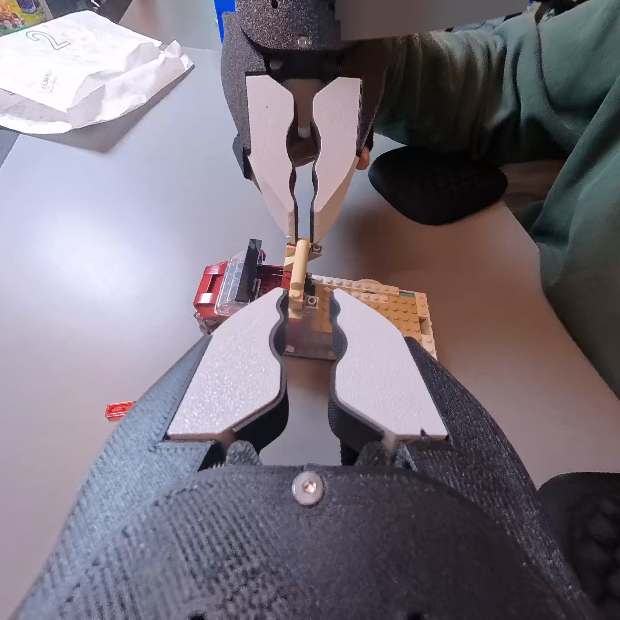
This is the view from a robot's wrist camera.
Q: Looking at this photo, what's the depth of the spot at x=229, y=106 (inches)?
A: 5.8 inches
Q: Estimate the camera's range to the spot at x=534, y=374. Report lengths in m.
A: 0.223 meters
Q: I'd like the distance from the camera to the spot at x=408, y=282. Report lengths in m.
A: 0.254 meters
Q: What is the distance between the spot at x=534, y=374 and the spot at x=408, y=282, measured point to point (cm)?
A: 13.0 centimeters
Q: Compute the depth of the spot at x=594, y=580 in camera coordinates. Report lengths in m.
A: 0.141 meters
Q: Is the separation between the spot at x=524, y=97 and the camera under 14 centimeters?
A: no
